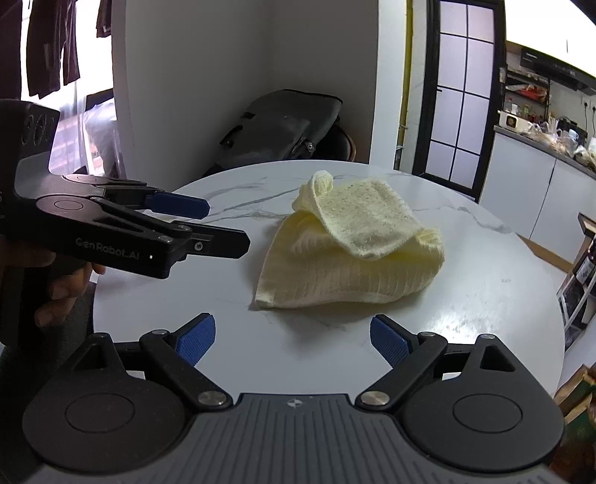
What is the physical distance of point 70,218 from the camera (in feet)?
0.32

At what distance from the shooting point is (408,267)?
0.22m

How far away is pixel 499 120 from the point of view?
1.43 meters

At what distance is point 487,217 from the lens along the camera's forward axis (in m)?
0.38

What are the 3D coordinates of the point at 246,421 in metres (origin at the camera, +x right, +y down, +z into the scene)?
(-0.010, 0.035, 0.049)

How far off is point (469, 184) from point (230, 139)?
2226 millimetres

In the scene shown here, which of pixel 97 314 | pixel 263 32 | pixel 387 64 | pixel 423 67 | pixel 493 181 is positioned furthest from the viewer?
pixel 423 67

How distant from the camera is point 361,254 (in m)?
0.20

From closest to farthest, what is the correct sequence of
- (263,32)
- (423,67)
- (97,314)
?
1. (97,314)
2. (263,32)
3. (423,67)

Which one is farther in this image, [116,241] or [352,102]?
[352,102]

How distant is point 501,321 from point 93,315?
1.246 feet

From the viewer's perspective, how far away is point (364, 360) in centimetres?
17.7

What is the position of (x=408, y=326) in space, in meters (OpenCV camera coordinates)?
(0.090, 0.060, 0.204)

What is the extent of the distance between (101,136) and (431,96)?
2.67 meters

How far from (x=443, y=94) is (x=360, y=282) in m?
2.55

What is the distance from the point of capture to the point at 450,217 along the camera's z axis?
1.209 feet

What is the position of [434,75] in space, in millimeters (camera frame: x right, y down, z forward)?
(1232, -1563, 1854)

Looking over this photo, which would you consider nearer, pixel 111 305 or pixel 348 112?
pixel 111 305

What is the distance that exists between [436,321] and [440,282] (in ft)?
0.19

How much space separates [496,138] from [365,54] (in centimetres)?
131.2

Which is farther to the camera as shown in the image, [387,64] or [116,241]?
[387,64]

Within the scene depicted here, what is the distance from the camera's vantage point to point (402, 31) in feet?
2.44

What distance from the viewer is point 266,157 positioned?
81.9 centimetres
